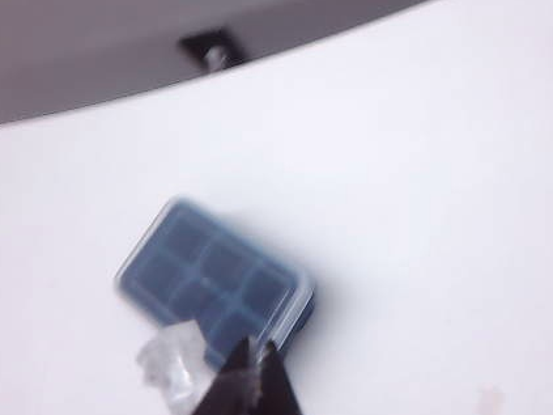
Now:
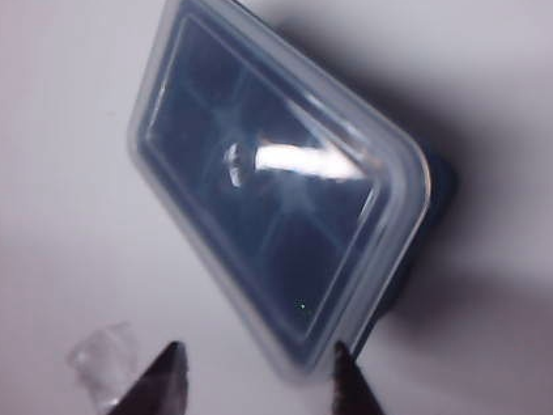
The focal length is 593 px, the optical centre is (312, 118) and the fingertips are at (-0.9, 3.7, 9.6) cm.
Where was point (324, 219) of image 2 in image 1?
[254, 311]
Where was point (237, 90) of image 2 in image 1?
[203, 251]
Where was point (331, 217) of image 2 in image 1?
[259, 310]
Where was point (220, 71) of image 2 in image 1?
[189, 243]
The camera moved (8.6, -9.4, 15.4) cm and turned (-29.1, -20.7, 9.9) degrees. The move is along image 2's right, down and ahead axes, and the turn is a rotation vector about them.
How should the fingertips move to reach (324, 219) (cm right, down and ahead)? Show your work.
Same point in image 1: (254, 311)
Lens distortion: small
With the camera's turn undone = (254, 311) rotated by (29.1, 20.7, -9.9) degrees = (482, -11)
Shift in y = -11 - 219 = -230 px
Pixels from centre = -11 - 118 = -129 px
Depth = (focal length · move down - pixels from centre · move ahead) / shift = (593 · (-9.4) - (-129) · 15.4) / (-230) = (-5574.2 - (-1986.6)) / (-230) = -3587.6 / (-230) = 15.6 cm
Right of the camera = (x - centre x) · depth / focal length = (324 - 312) · 15.6 / 593 = 0.3 cm
Down from the camera = (y - centre y) · depth / focal length = (219 - 118) · 15.6 / 593 = 2.7 cm
Offset = (right, down, depth) - fingertips = (0.3, 2.7, 15.6) - (-0.9, 3.7, 9.6) = (1.2, -1.0, 6.0) cm
Between the fingers? no
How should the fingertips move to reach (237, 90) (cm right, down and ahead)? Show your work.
Same point in image 1: (203, 251)
Lens distortion: small
With the camera's turn undone = (203, 251) rotated by (29.1, 20.7, -9.9) degrees = (421, -61)
Shift in x = 421 - 237 = 184 px
Pixels from centre = 421 - 312 = 109 px
Depth = (focal length · move right - pixels from centre · move ahead) / shift = (593 · 8.6 - 109 · 15.4) / 184 = (5099.8 - 1678.6) / 184 = 3421.2 / 184 = 18.6 cm
Right of the camera = (x - centre x) · depth / focal length = (237 - 312) · 18.6 / 593 = -2.4 cm
Down from the camera = (y - centre y) · depth / focal length = (90 - 118) · 18.6 / 593 = -0.9 cm
Offset = (right, down, depth) - fingertips = (-2.4, -0.9, 18.6) - (-0.9, 3.7, 9.6) = (-1.5, -4.6, 9.0) cm
Between the fingers? no
